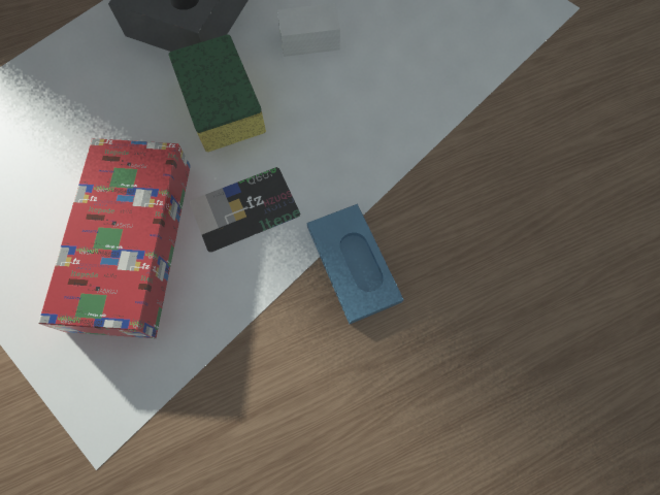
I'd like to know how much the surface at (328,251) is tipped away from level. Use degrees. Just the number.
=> 0
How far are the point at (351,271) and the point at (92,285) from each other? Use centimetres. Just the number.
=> 20
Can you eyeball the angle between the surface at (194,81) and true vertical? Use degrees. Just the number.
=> 90
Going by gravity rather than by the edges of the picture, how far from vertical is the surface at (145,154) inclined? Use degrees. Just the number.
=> 90
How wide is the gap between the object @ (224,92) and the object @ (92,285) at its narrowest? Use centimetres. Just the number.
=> 2
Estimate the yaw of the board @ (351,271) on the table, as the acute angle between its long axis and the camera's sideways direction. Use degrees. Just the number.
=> 67
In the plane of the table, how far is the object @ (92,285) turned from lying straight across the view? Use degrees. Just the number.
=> 86
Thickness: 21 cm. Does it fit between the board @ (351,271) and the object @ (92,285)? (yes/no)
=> No.
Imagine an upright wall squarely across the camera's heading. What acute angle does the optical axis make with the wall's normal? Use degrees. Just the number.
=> 70
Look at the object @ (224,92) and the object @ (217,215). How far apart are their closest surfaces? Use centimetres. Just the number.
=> 4
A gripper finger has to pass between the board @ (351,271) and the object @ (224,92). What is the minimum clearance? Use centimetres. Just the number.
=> 10
